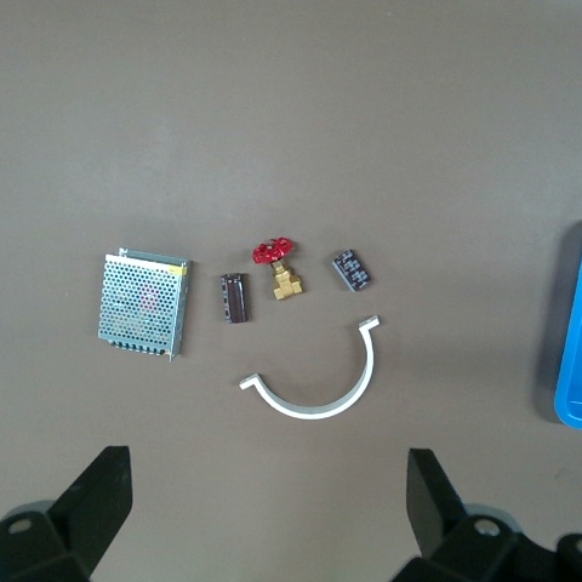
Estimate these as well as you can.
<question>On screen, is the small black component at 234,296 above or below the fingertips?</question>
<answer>above</answer>
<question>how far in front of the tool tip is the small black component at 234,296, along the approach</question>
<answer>17.3 in</answer>
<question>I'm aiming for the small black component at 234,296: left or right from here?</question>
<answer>left</answer>
